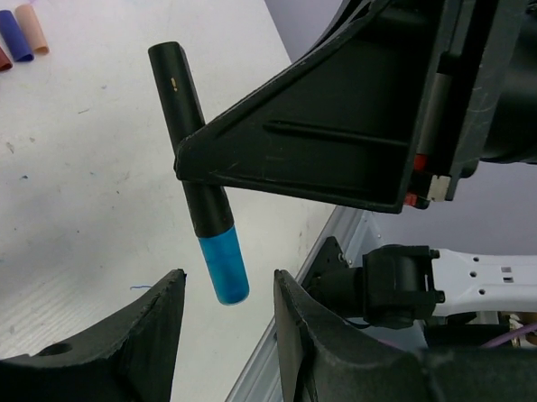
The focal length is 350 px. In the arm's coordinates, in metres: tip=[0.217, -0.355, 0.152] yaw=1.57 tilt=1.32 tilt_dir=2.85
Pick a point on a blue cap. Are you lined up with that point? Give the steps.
Blue cap: at (221, 250)
Where the gripper would land if it went straight down: (232, 277)
Error right in the image ≈ -0.010 m
Error up in the image ≈ 0.010 m
Image right, in the arm's axes = (cos(yaw), sin(yaw)) = (cos(1.57), sin(1.57)) = (0.001, 1.000)
Image up, in the arm's axes = (-sin(yaw), cos(yaw)) = (-1.000, 0.001)
Move = error right * image right + error up * image up = -0.010 * (0.001, 1.000) + 0.010 * (-1.000, 0.001) = (-0.010, -0.010) m
Target = tip + move = (0.217, -0.355) + (-0.010, -0.010) = (0.207, -0.365) m
Length of the move = sqrt((-0.010)^2 + (-0.010)^2) = 0.014 m
Lined up (within 0.02 m)? 0.014 < 0.02, so yes
